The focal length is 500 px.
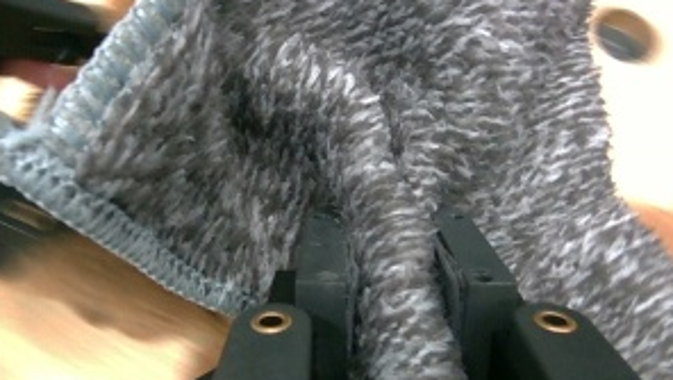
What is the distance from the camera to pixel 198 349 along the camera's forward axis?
21.9 centimetres

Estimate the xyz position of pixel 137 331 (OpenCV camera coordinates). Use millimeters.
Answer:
(-90, 64, 221)

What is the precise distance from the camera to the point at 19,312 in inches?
8.71

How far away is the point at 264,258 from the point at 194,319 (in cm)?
11.8

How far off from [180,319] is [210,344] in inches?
0.72

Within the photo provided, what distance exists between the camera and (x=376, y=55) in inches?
4.46

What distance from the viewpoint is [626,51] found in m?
0.323

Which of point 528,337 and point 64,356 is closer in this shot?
point 528,337

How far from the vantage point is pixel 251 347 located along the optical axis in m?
0.066

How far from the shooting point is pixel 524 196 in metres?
0.128

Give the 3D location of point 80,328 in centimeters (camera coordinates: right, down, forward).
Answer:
(-11.5, 6.3, 22.0)

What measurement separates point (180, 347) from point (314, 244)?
0.516 feet

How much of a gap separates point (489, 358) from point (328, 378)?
0.084 feet

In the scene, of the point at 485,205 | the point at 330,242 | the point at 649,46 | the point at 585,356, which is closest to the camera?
the point at 585,356

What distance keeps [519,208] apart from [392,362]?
6.9 centimetres

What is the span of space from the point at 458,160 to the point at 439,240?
31 millimetres

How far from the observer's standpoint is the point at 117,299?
0.226 metres

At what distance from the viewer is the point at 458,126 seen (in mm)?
114

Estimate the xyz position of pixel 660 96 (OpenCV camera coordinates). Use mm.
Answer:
(200, -57, 305)

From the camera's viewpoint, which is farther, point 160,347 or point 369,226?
point 160,347

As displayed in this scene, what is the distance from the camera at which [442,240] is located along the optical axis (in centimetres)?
9.1

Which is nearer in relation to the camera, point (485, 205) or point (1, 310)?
point (485, 205)

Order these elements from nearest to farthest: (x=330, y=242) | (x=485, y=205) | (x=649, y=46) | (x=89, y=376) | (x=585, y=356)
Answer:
(x=585, y=356)
(x=330, y=242)
(x=485, y=205)
(x=89, y=376)
(x=649, y=46)
